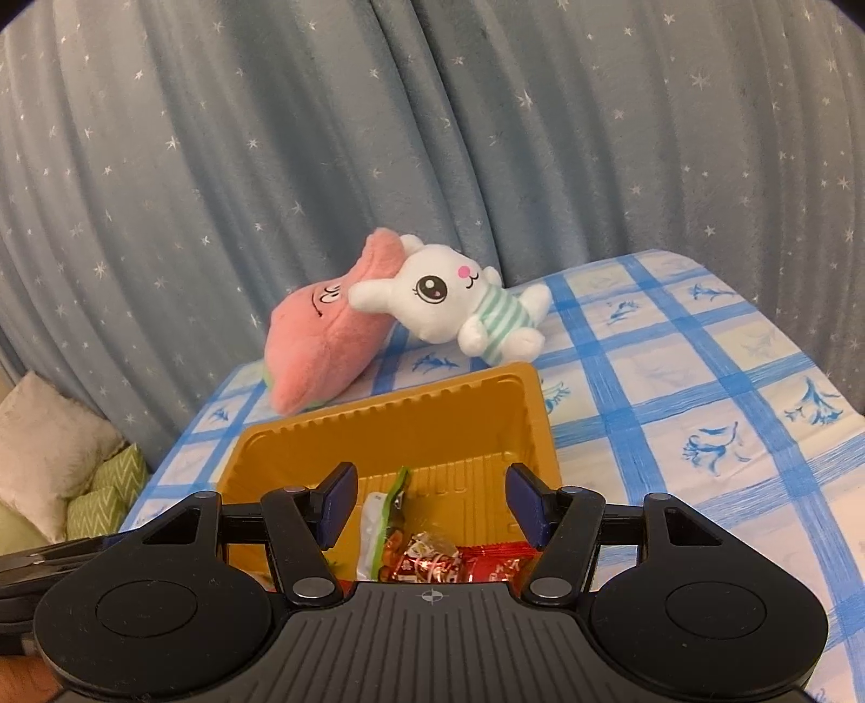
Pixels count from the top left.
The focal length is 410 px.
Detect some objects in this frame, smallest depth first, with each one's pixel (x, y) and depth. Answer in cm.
1. red snack bag: [508, 562], 21.1 cm
2. red snack bag: [427, 558], 23.2 cm
3. white green snack bag: [383, 535], 25.6 cm
4. orange plastic bin: [457, 438], 31.2 cm
5. white bunny plush toy: [439, 294], 36.0 cm
6. pink plush toy: [317, 345], 41.2 cm
7. green patterned pillow: [126, 472], 74.0 cm

